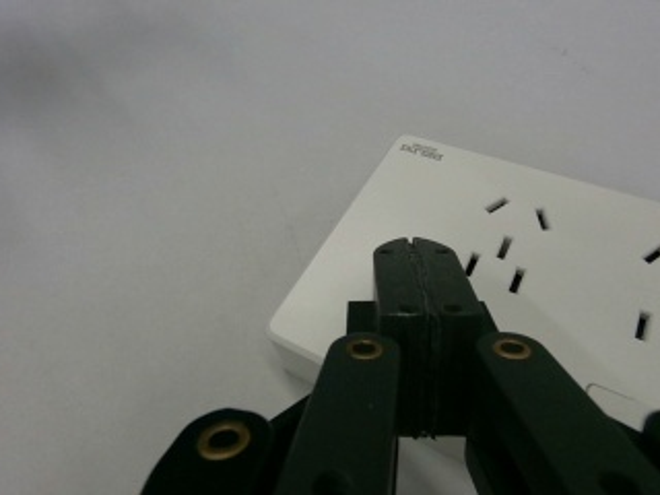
1. At which pixel can you see the power strip, and how far away, in mm? If something is missing from the image, reply "none".
<597, 279>, 111 millimeters
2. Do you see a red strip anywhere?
no
3. Need depth of the point at <221, 242> from the camera. (Unit: mm) No need to be exact.
173
4. Find the real distance, not the image one, between the point at <221, 190> and the point at <302, 238>. (Unit: mm) No need to be exact.
45
